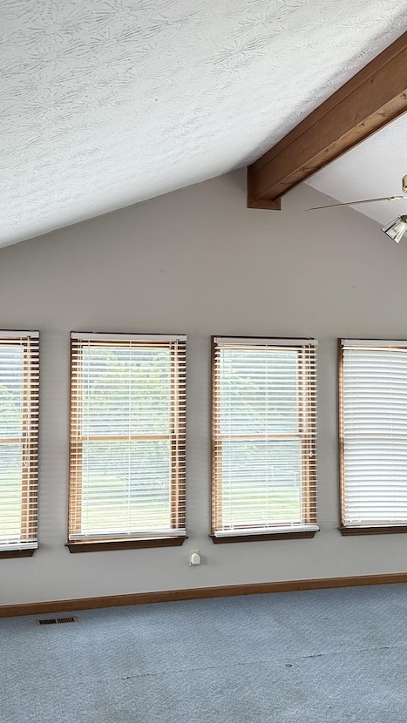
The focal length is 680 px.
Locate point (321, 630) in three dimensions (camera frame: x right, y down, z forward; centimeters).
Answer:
(82, 189, 475)

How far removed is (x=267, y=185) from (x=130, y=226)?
1.13 metres

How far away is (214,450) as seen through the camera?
5.50 metres

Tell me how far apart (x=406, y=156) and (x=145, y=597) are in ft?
12.5

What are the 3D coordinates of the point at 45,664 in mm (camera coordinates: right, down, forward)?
(-962, 1847, 4092)

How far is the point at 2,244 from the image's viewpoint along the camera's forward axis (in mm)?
4855

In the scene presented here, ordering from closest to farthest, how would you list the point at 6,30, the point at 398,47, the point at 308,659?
the point at 6,30, the point at 398,47, the point at 308,659

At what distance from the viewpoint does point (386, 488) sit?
5945 mm

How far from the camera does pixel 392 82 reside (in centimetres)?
357

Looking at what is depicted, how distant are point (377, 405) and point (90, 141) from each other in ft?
12.4

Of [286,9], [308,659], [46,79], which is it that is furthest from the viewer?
[308,659]

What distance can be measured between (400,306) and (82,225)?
2.90 meters

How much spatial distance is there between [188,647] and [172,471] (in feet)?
4.60

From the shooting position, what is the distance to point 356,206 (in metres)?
6.04

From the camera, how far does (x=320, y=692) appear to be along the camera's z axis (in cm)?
376

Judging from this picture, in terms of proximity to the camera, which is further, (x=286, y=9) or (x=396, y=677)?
(x=396, y=677)

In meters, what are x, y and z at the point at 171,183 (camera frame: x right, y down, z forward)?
(-0.24, -1.34, 5.10)

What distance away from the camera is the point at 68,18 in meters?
1.81

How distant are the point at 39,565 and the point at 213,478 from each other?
1.51 meters

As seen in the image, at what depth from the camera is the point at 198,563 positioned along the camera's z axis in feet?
17.7

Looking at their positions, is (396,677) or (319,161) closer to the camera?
(396,677)

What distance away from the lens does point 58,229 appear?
17.0ft
